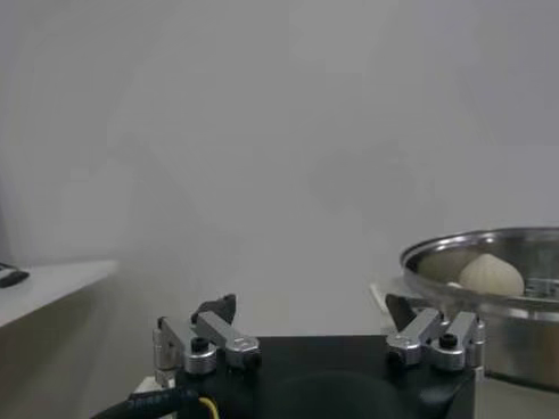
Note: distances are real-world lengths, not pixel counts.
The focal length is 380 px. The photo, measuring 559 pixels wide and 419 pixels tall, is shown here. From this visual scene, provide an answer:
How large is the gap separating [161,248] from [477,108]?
608 millimetres

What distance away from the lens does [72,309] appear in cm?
72.9

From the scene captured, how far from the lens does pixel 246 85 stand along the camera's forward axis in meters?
0.65

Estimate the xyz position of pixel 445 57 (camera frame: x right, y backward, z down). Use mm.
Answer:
(276, -609, -252)

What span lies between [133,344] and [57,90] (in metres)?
0.49

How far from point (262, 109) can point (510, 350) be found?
0.51 meters

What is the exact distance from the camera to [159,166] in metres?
0.68

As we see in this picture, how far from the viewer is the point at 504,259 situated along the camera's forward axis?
51.4 cm

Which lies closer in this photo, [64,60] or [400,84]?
[400,84]

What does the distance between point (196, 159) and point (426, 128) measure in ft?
1.32

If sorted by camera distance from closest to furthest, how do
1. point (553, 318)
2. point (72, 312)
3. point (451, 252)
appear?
point (553, 318), point (451, 252), point (72, 312)

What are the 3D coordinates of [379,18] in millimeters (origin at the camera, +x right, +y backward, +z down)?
(166, -612, -315)

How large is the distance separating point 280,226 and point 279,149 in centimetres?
13.5

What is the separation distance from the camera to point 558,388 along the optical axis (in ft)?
0.89

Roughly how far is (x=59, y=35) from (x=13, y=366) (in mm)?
641

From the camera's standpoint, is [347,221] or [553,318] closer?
[553,318]

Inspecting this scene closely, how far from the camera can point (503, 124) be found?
2.014 ft

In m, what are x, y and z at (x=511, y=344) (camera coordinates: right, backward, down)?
(0.185, -0.287, 0.107)

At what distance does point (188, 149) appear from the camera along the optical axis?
67.1 centimetres

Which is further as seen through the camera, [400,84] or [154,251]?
[154,251]

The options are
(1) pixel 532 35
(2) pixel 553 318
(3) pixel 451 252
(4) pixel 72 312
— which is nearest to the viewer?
(2) pixel 553 318

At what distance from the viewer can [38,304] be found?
49.5 centimetres

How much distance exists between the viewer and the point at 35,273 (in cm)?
64.2
